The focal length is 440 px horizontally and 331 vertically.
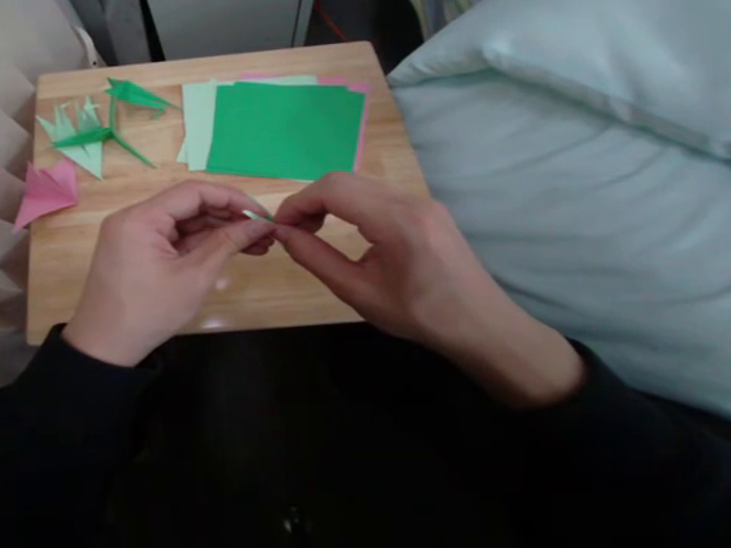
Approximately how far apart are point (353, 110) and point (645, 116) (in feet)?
0.748

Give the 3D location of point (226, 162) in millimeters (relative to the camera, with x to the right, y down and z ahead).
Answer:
(-132, -148, 417)

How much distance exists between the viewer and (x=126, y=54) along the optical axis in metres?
0.662

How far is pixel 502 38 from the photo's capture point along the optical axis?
369 mm

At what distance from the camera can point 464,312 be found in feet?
0.727

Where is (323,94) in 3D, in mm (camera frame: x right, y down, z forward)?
(-35, -258, 457)

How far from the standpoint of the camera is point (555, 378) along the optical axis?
0.236 metres

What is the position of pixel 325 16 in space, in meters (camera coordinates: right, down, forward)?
(-0.060, -0.766, 0.900)

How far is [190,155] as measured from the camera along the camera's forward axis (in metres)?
0.408

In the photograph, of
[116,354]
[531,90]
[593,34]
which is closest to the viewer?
[116,354]

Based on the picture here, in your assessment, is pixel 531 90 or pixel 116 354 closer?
pixel 116 354

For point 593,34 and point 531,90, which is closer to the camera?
point 593,34

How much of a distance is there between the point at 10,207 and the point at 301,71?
0.379 metres

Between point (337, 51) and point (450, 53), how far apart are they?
0.134 metres

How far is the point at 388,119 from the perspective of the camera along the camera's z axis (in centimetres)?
47.3

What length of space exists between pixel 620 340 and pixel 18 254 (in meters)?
0.523

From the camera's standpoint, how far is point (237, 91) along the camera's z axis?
0.434m

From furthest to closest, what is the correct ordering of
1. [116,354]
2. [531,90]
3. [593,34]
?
[531,90] → [593,34] → [116,354]

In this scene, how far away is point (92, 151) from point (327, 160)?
25.2 cm

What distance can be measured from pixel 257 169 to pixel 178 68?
19.6cm

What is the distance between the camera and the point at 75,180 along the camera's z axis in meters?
0.373

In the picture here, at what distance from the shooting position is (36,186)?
1.120ft
